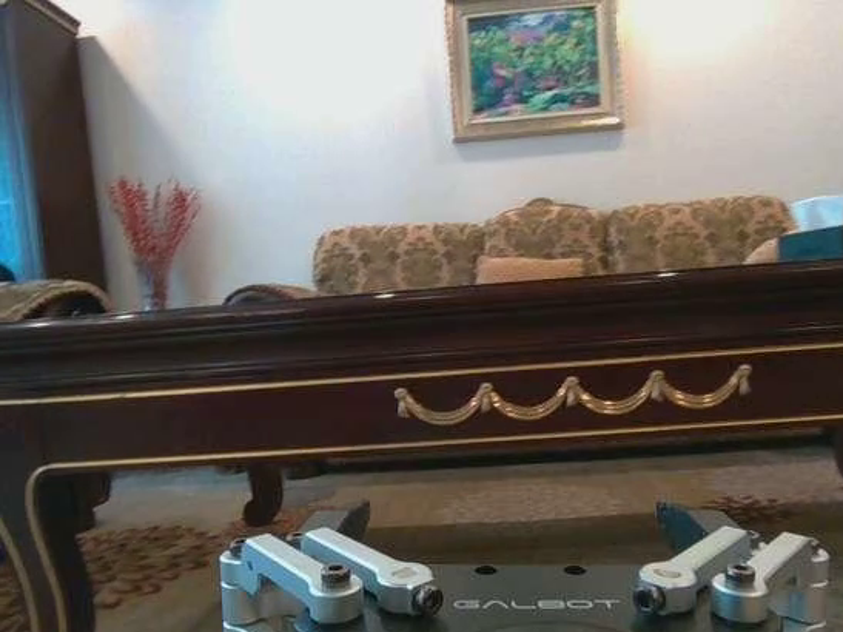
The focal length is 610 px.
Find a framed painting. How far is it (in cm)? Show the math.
Position in the image: (532, 62)
Opposite edges: (451, 71), (618, 61)
Size in pixels = sqrt((618 - 451)**2 + (71 - 61)**2) = 167 px
True size ~ 78.3 cm
Depth = focal length * true size / size in pixels = 610 * 78.3 / 167 = 286.0 cm
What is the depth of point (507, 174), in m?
2.863
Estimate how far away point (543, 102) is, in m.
2.826
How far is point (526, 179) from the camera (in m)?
2.859
